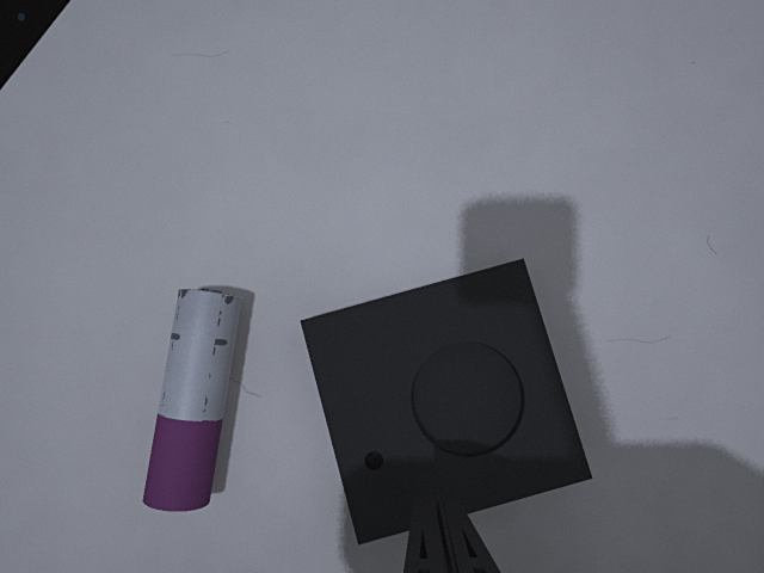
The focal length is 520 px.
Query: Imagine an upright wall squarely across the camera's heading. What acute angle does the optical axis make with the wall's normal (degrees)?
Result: 84
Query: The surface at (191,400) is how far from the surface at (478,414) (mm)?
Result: 94
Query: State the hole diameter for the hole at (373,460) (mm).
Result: 6
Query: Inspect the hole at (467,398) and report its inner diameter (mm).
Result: 38
